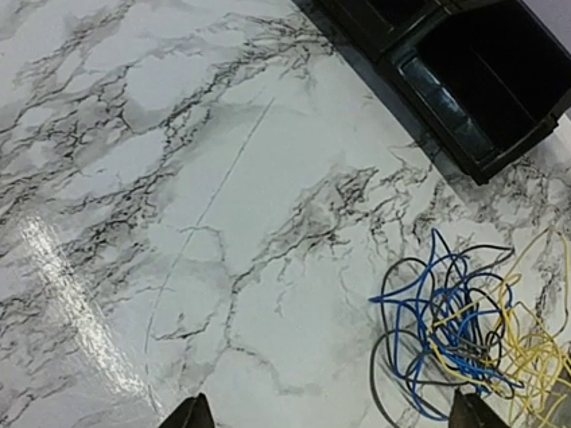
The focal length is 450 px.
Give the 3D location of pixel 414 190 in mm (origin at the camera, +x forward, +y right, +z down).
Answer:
(315, 91, -16)

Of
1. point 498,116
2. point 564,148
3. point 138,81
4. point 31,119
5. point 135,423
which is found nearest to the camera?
point 135,423

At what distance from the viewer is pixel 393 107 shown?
0.34 m

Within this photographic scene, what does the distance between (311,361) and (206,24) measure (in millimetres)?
245

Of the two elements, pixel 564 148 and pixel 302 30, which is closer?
pixel 302 30

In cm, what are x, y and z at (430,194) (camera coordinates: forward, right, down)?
(31.8, 10.5, -1.4)

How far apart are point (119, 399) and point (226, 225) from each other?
11.2 centimetres

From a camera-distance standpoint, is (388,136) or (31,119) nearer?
(31,119)

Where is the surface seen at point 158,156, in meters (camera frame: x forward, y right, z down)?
(0.260, -0.075, -0.033)

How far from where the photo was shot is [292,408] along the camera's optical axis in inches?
8.85

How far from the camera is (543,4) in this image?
448 mm

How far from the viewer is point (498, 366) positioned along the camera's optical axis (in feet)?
0.90

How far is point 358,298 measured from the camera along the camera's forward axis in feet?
0.87

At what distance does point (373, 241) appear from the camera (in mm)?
285

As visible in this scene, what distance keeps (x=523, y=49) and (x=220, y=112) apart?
0.30 metres

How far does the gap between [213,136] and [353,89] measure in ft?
0.40

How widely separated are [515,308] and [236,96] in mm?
251

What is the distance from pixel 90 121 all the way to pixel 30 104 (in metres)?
0.04

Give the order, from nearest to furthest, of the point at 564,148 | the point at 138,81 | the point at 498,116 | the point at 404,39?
the point at 138,81 → the point at 404,39 → the point at 498,116 → the point at 564,148

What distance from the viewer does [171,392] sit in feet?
0.69

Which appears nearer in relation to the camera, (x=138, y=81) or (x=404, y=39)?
(x=138, y=81)

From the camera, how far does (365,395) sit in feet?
0.79

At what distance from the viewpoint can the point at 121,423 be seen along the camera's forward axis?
0.640 feet
